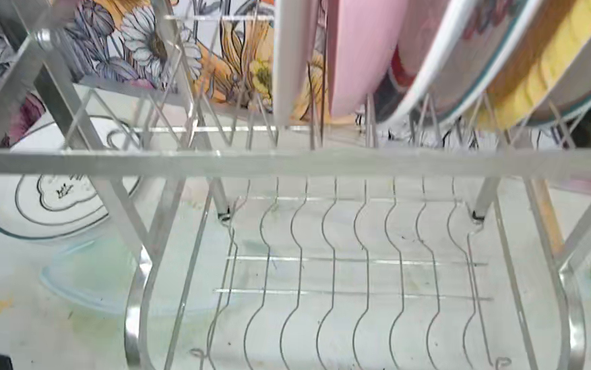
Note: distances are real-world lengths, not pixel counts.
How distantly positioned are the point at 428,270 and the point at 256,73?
0.350m

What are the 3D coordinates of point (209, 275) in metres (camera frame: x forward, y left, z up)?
(0.499, 0.093, -0.094)

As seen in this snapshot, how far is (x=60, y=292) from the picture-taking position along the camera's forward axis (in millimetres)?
493

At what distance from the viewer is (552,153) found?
0.487 ft

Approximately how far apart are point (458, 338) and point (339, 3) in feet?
1.249

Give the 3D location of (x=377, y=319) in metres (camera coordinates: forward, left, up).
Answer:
(0.458, -0.087, -0.131)

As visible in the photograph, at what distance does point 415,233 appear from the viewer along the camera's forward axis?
52.1 cm

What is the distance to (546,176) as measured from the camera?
0.153 m

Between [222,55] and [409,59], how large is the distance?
1.692 feet

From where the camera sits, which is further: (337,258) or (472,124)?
(337,258)

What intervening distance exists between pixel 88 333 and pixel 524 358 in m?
0.437

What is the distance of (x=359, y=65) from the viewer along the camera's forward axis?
172 mm

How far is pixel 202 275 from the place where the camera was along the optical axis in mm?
500

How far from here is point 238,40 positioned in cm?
62.7

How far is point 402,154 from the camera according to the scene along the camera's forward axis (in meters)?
0.155

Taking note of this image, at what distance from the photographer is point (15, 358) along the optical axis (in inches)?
17.71

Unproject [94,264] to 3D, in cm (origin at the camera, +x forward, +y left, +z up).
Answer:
(51.2, 22.1, -8.4)

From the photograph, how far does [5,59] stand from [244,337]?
513mm

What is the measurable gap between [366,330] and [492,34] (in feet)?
1.147
